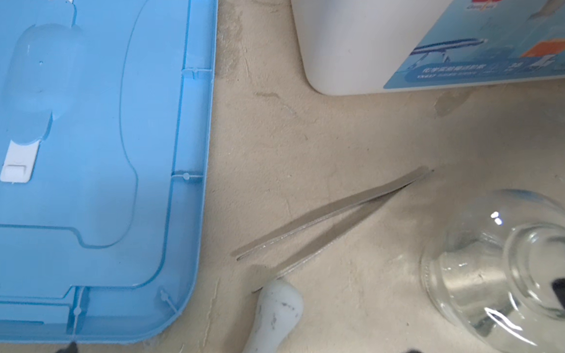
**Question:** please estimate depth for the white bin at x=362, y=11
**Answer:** Roughly 6.5 inches.

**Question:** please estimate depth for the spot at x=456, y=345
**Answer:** Roughly 8.1 inches.

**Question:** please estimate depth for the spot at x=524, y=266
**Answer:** Roughly 6.3 inches.

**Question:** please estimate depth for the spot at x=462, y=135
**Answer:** Roughly 10.0 inches.

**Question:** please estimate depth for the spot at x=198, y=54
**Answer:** Roughly 9.5 inches.

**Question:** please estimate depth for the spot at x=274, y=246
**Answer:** Roughly 8.2 inches.

